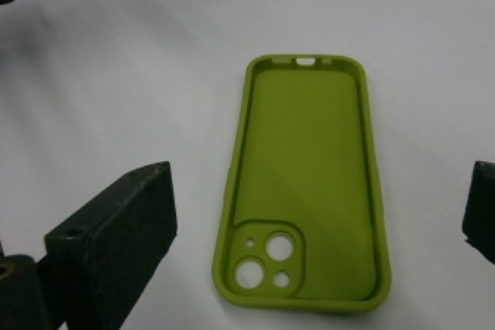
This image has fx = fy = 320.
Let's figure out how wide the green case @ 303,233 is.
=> around 80 mm
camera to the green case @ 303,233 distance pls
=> around 158 mm
